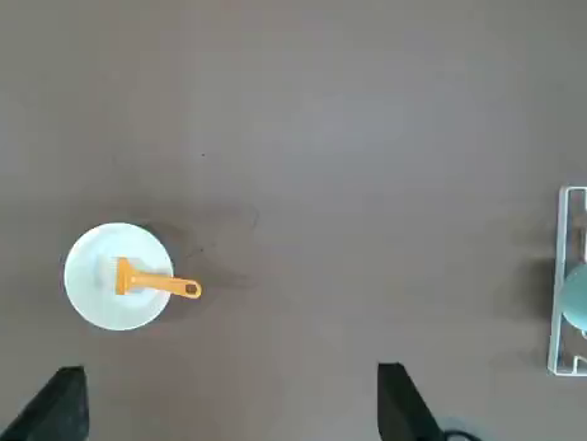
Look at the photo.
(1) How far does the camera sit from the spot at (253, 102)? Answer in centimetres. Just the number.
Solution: 56.4
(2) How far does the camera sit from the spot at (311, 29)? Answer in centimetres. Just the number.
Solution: 56.0
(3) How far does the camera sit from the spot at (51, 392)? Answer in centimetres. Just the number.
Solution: 12.1
